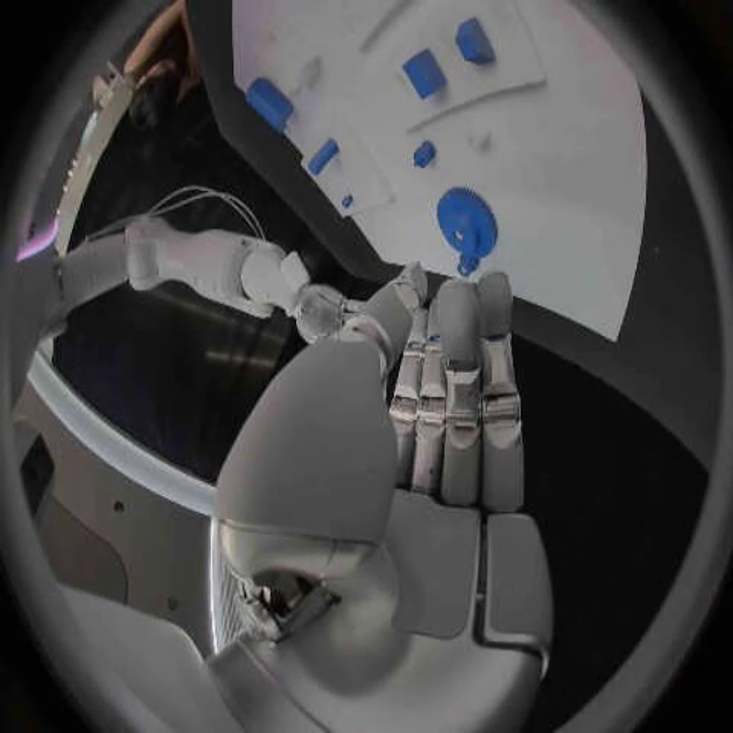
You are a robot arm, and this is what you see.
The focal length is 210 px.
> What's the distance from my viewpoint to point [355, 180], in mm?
226 millimetres or so.
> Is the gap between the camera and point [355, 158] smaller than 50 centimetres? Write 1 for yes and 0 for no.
1
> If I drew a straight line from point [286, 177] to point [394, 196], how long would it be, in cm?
About 34.4 centimetres.
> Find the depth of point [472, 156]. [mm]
Looks like 111 millimetres.
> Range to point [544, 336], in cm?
It's roughly 20.3 centimetres from the lens.
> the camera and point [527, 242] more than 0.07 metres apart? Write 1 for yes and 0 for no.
1
